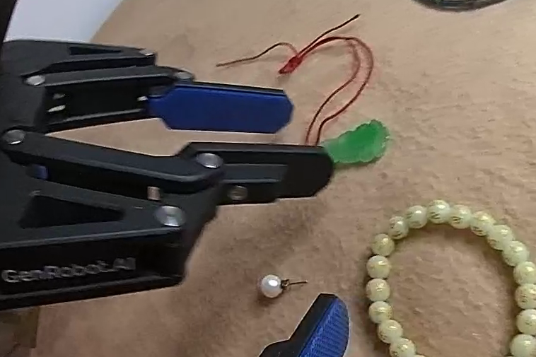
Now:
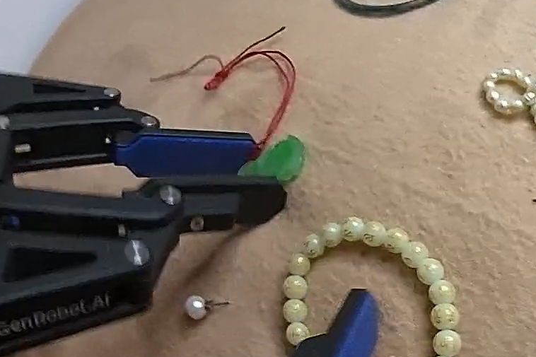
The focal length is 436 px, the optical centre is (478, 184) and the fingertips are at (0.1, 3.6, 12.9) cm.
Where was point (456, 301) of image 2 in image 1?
out of view
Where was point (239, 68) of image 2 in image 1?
[313, 54]
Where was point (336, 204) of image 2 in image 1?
[419, 188]
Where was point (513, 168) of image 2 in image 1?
out of view
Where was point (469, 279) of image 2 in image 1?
out of view
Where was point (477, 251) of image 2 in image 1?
out of view
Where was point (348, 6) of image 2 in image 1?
out of view
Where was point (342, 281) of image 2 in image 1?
[427, 261]
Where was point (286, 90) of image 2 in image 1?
[362, 75]
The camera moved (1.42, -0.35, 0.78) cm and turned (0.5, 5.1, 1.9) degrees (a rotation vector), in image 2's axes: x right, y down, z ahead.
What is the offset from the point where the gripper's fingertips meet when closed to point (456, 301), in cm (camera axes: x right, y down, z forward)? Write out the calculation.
Same point in image 1: out of view, so can't triangulate
Depth by eye ~ 12.3 cm
Right of the camera = (x - centre x) * depth / focal length = (456 - 478) * 12.3 / 436 = -0.6 cm
Down from the camera = (y - centre y) * depth / focal length = (301 - 184) * 12.3 / 436 = 3.3 cm
Offset = (right, down, depth) - fingertips = (-0.6, 3.3, 12.3) - (0.1, 3.6, 12.9) = (-0.7, -0.3, -0.6) cm
Is that point where the fingertips would close? yes
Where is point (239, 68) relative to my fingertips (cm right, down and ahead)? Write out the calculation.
Same point in image 1: (313, 54)
Lens distortion: too large to triangulate
Depth by eye ~ 18.4 cm
Right of the camera ~ -11.6 cm
Down from the camera ~ -5.7 cm
Offset = (right, down, depth) - fingertips = (-11.6, -5.7, 18.4) - (0.1, 3.6, 12.9) = (-11.7, -9.3, 5.5) cm
Is that point where the fingertips would close? no
